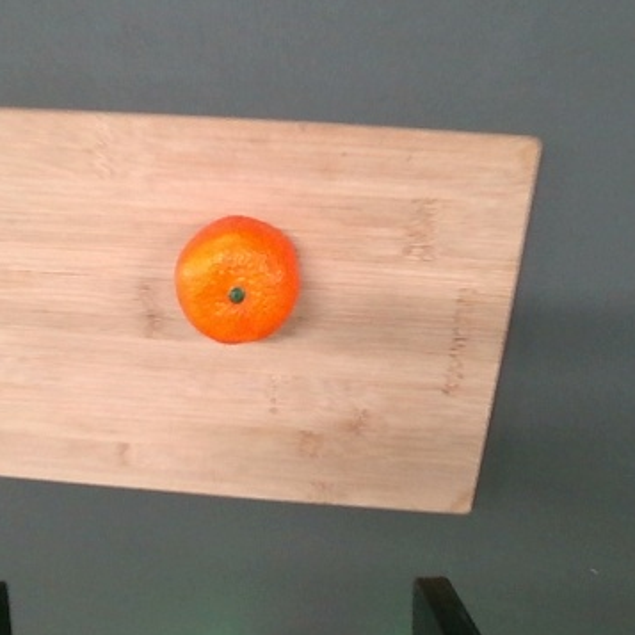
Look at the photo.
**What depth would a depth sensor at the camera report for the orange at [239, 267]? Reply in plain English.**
35.3cm or so.

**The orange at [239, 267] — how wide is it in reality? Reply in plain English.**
It measures about 6.6cm.

